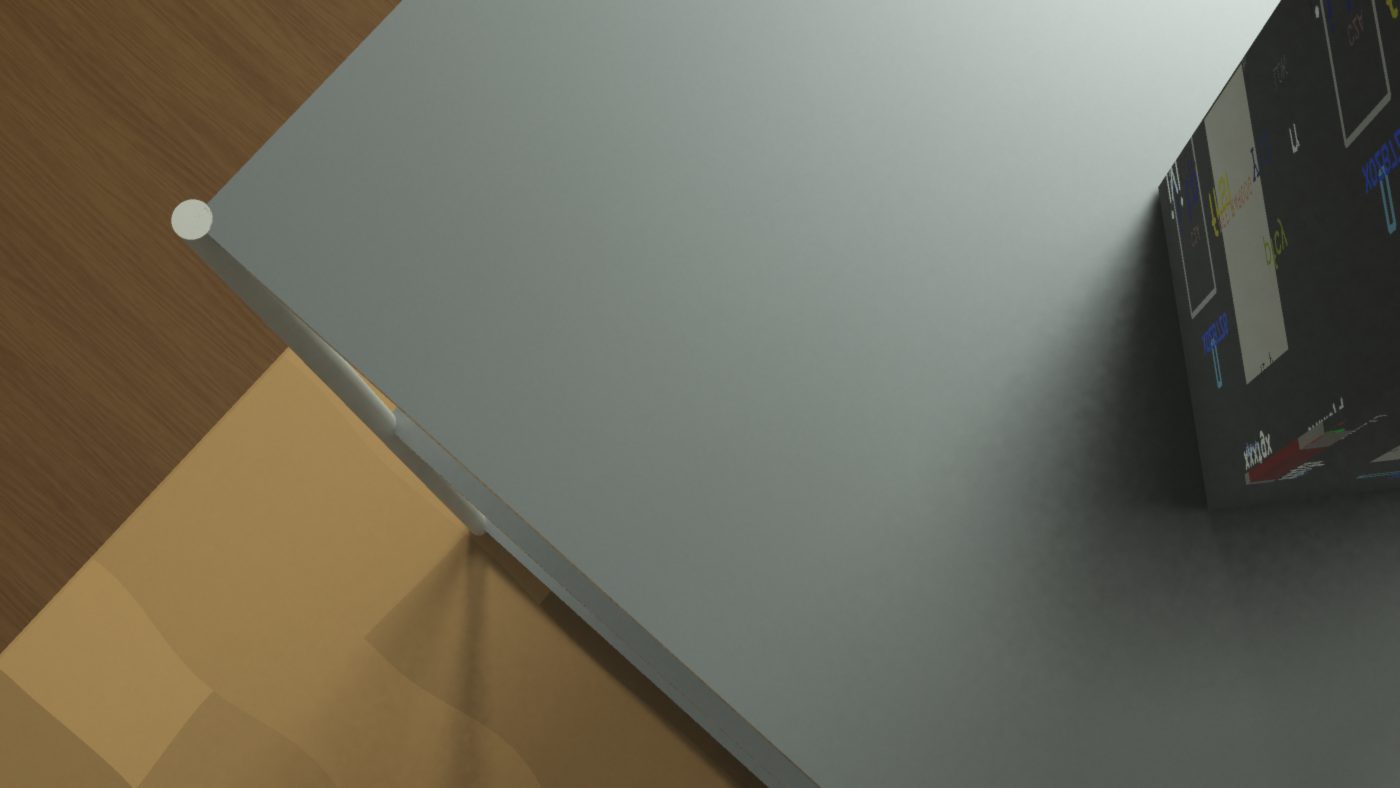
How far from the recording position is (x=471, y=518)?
2.937 feet

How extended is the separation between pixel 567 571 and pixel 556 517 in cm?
24.3

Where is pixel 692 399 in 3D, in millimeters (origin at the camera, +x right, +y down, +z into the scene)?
(-1, 1, 447)

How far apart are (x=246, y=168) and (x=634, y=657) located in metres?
0.49

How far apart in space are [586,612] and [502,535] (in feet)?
0.15

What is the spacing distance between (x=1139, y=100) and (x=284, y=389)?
0.57 metres

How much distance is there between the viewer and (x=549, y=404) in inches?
17.63

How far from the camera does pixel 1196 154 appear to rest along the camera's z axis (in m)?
0.42

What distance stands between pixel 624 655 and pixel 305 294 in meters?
0.49

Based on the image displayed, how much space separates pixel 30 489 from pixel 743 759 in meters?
1.03

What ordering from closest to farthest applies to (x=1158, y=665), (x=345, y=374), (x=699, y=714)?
(x=1158, y=665) < (x=345, y=374) < (x=699, y=714)

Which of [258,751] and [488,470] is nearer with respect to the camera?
[488,470]

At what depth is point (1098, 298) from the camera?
44.9cm

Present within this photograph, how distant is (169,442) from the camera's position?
179.2cm

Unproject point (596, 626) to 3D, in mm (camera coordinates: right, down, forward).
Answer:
(-42, 95, 923)

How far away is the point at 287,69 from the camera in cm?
184.7

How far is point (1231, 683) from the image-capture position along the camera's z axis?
1.427 feet

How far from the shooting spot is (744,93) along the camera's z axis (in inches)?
18.05

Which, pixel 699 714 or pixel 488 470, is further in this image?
pixel 699 714

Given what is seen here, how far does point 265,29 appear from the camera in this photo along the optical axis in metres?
1.85

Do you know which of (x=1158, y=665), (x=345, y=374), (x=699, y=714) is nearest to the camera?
(x=1158, y=665)

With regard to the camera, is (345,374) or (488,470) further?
(345,374)

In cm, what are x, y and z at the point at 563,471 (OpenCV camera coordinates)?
(-2.7, 1.5, 44.5)
